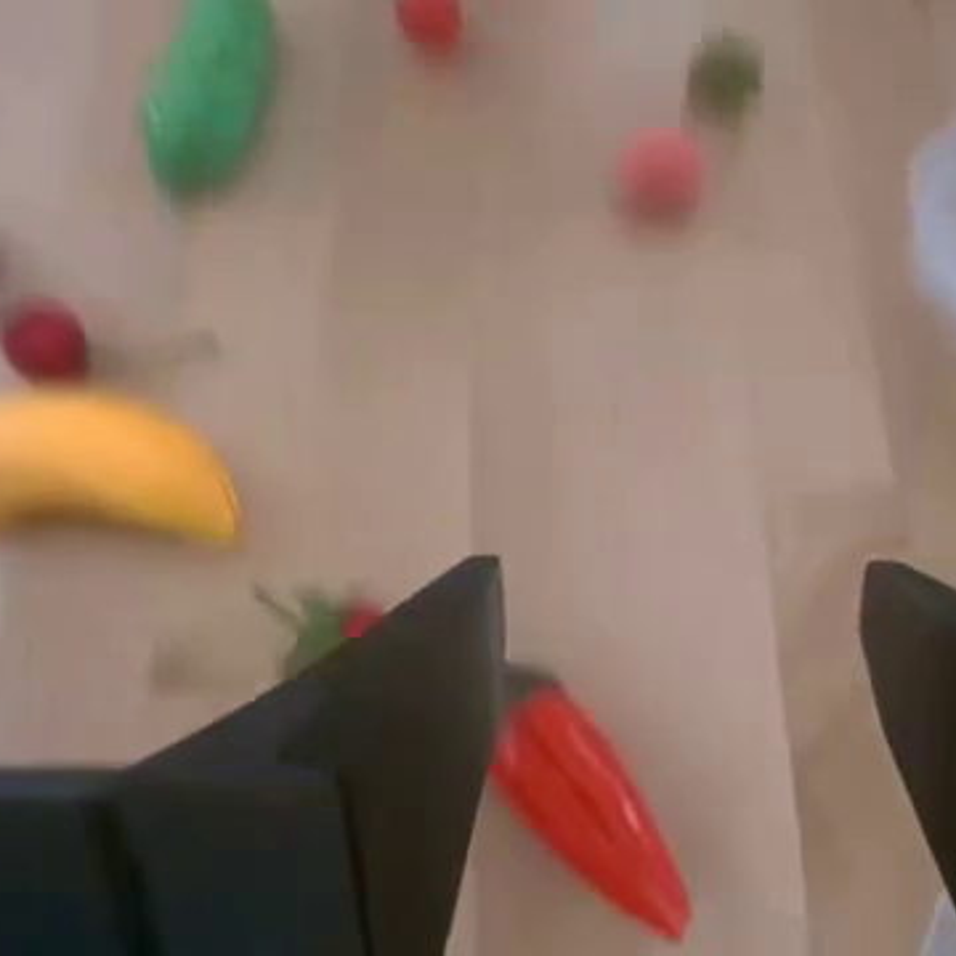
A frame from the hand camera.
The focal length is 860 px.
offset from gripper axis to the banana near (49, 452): left 16.2 cm, then down 2.1 cm
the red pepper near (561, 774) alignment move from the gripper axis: left 1.8 cm, then down 9.6 cm
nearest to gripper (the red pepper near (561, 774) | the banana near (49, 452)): red pepper
